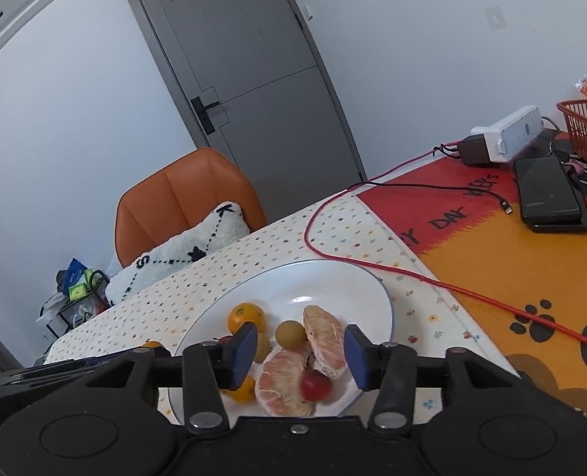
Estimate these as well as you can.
> Let me know the depth of the point at column 463, row 102. Report lengths in m. Round it.
Approx. 0.8 m.
> If I drew a straight line from the point at column 363, row 63 to the point at column 400, row 336, how long would it be? Report lengths in m. Round it.
Approx. 1.3 m.
> how far away is the point at column 128, row 64 from the camera in this shot
Report lengths in m. Round it.
Approx. 1.5 m.
